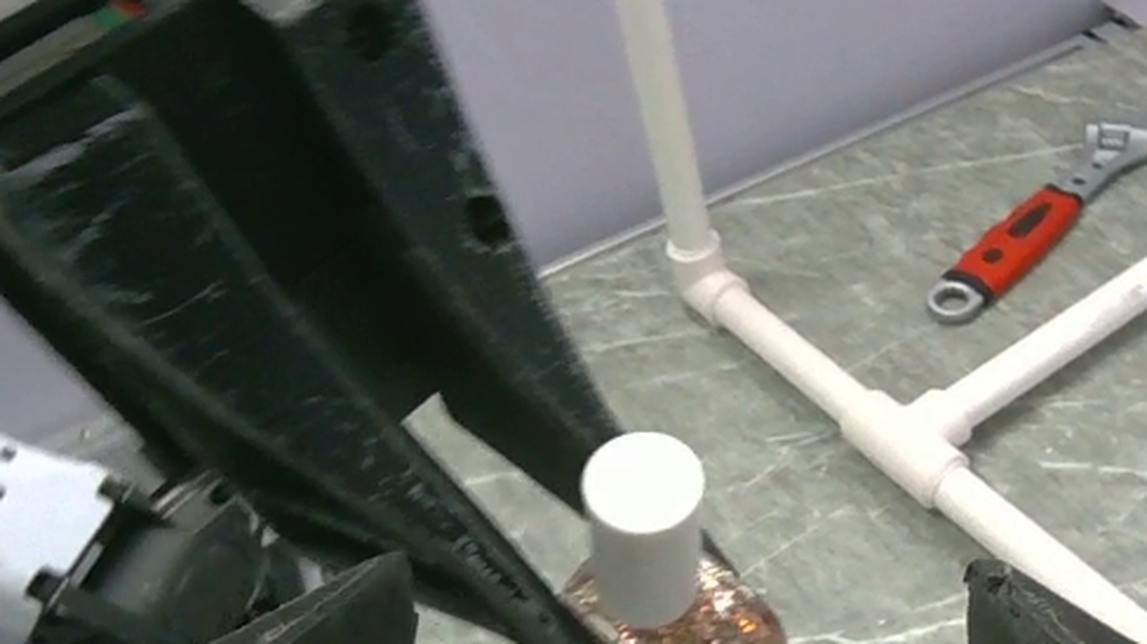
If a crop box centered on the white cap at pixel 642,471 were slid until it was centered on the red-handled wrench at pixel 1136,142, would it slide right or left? right
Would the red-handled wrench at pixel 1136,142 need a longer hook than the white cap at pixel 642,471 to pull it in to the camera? yes
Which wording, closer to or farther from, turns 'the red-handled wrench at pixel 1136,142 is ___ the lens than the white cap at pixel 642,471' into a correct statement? farther from
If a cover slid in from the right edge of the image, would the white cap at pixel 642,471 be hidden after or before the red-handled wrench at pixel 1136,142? after
